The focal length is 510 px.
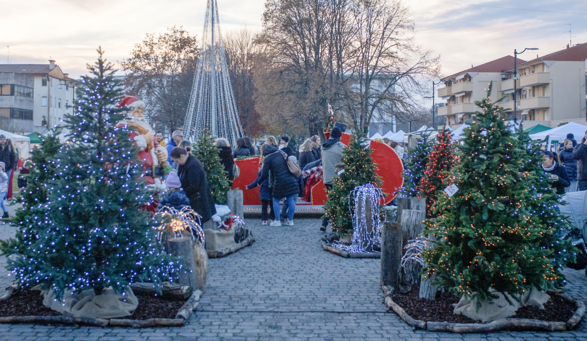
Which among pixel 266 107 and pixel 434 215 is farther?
pixel 266 107

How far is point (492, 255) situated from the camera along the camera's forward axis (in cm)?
504

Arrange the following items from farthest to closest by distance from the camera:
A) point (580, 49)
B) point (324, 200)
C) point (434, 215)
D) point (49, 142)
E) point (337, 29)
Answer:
point (580, 49) → point (337, 29) → point (324, 200) → point (434, 215) → point (49, 142)

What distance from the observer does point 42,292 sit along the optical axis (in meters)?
5.58

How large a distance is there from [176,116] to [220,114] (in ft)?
79.5

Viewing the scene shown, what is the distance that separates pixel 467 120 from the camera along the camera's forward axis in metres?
5.64

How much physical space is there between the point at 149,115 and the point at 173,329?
42385mm

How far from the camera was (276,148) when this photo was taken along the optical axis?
441 inches

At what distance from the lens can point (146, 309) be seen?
5.38 metres

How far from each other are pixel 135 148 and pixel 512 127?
3.93 metres

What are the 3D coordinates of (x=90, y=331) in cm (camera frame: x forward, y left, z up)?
(485, 193, -154)

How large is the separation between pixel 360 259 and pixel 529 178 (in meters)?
3.82

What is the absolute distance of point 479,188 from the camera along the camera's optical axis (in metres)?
5.13

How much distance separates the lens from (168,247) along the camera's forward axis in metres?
6.00

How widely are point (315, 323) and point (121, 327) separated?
1.92 meters

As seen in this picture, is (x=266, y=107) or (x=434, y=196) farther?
(x=266, y=107)

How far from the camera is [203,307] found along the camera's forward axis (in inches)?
224

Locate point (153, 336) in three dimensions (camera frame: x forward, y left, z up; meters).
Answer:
(4.79, 1.31, -1.55)

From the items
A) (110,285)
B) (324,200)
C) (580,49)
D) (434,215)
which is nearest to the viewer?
(110,285)

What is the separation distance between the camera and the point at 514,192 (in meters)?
4.98

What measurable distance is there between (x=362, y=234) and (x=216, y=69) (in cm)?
1452

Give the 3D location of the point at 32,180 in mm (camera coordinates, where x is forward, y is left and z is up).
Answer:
(5664, 2903, -113)

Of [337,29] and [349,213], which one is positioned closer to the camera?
[349,213]
